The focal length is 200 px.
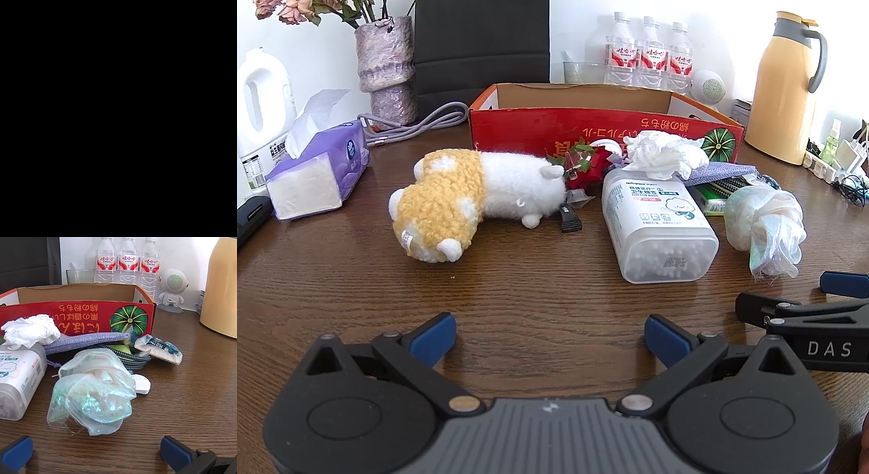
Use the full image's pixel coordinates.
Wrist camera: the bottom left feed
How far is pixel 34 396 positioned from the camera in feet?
0.634

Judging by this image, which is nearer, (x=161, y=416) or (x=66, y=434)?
(x=66, y=434)

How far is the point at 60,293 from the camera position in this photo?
0.487 meters

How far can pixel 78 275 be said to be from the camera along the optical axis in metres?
0.561

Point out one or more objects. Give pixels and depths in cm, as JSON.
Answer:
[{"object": "yellow thermos", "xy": [231, 279], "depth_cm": 37.4}, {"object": "iridescent bag", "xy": [94, 394], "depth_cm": 12.8}, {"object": "purple pouch", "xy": [86, 341], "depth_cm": 22.3}, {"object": "red cardboard box", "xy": [60, 313], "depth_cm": 29.5}, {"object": "small white speaker", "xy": [173, 289], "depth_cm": 53.8}]

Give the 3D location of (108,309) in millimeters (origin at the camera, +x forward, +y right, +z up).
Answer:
(293, -14, 70)

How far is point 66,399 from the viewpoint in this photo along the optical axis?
125 millimetres

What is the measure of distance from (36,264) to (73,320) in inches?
11.61

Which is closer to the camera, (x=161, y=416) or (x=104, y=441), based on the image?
(x=104, y=441)

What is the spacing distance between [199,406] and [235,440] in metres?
0.056

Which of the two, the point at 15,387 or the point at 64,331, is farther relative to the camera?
the point at 64,331

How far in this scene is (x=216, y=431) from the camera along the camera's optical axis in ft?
0.548

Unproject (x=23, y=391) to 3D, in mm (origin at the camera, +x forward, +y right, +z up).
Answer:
(158, -85, -30)

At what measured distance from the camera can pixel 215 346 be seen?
0.361 metres

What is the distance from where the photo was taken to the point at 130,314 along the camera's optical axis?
298 millimetres

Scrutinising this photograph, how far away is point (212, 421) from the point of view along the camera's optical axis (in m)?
0.180

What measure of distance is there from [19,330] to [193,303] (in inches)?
22.71

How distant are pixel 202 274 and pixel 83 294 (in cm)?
39.2
